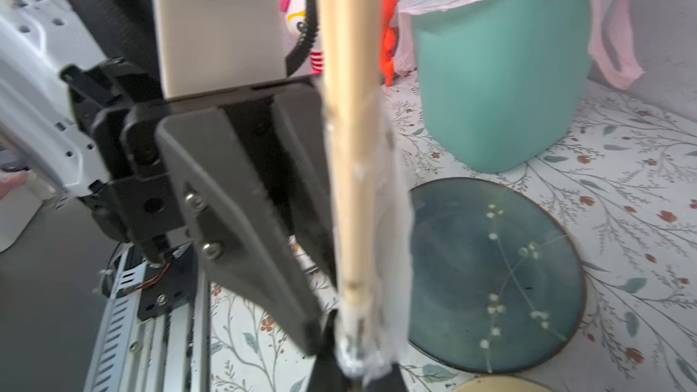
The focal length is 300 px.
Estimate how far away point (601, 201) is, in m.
0.371
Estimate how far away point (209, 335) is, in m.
0.349
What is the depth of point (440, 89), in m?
0.413
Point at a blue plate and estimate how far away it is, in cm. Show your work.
Position in the image: (496, 264)
Edges: (496, 373), (498, 185)
Span in pixels = √((498 − 496)² + (373 − 185)²) = 188 px
Real span ≈ 20.1 cm
Depth = focal length × real span / span in pixels = 300 × 20.1 / 188 = 32.1 cm
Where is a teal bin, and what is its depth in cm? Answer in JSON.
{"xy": [502, 57], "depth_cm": 31.7}
